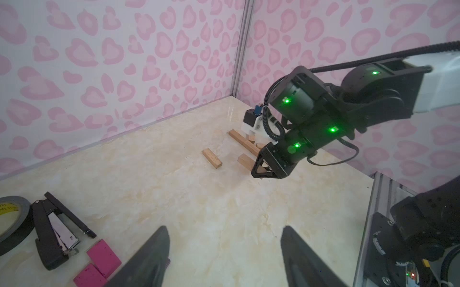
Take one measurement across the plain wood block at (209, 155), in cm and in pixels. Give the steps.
True size ≈ 8.0 cm
Opposite edges: (204, 149), (220, 166)
Size in pixels = √((220 − 204)² + (166 − 149)²) = 23 px
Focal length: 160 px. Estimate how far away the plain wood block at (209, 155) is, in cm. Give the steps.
Depth = focal length × true size / size in pixels = 160 × 8.0 / 23 = 55.7 cm
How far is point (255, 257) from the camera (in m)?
0.350
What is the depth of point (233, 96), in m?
0.927
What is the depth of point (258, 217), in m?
0.416
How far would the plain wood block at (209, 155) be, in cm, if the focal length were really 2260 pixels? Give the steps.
Depth = focal length × true size / size in pixels = 2260 × 8.0 / 23 = 786.1 cm
